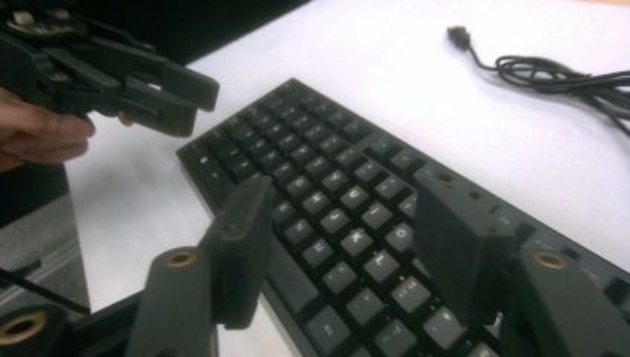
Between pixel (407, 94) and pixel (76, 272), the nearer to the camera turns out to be pixel (407, 94).
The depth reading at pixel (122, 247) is 0.24 m.
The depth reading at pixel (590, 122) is 0.22 m.
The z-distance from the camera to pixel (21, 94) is 0.17 m.
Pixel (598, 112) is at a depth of 0.22 m.
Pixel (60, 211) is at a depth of 1.24 m.
